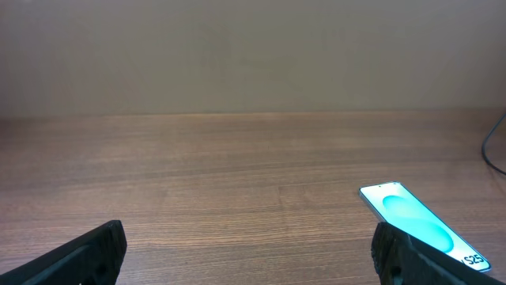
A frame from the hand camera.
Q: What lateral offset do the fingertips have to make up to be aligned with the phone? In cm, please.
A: 18.9 cm right
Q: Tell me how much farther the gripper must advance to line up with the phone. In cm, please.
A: roughly 20.1 cm
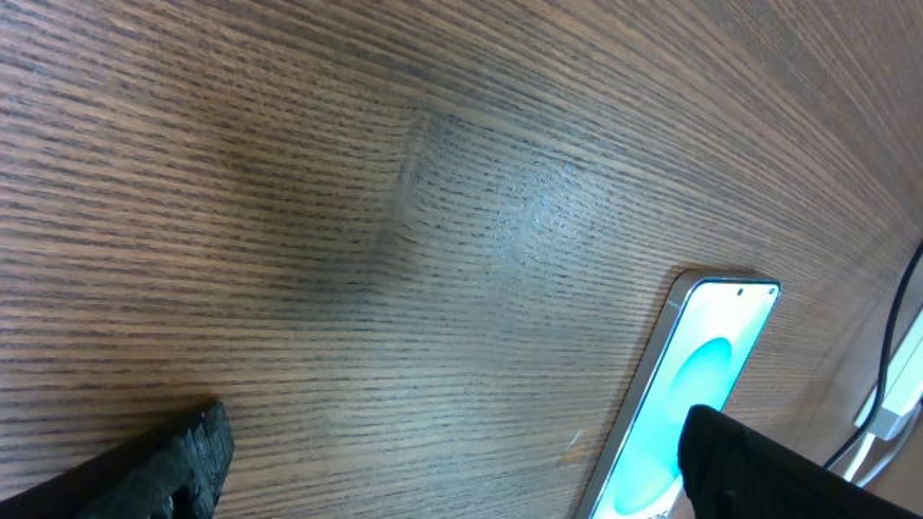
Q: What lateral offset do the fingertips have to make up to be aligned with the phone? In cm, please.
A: 9.9 cm right
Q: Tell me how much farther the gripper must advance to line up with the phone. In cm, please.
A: roughly 8.3 cm
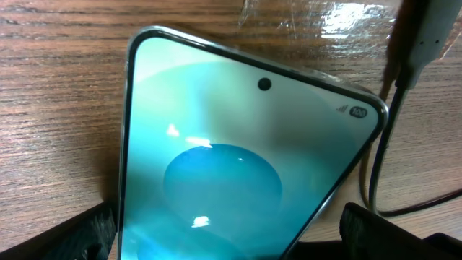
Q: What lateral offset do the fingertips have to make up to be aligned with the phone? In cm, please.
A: 0.7 cm right
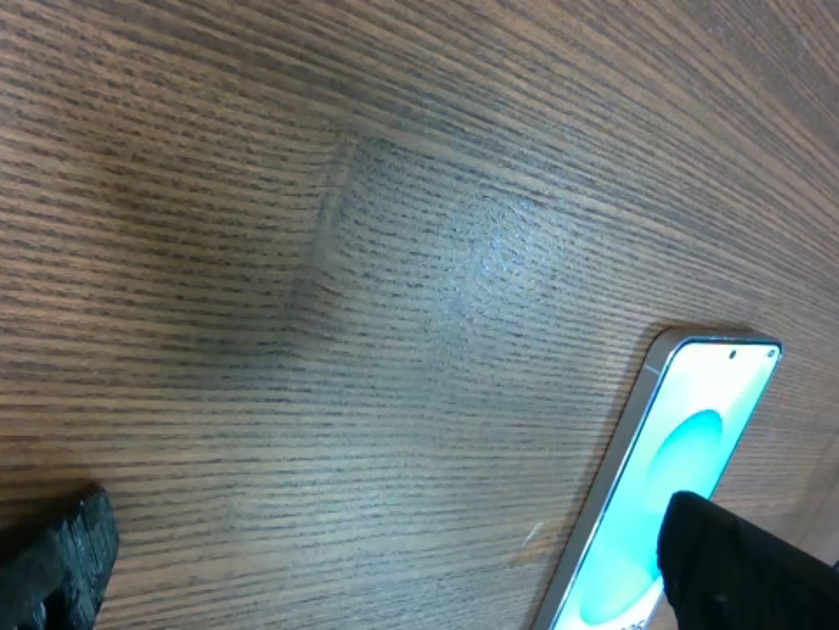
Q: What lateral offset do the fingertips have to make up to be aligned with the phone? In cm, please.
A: 10.0 cm right
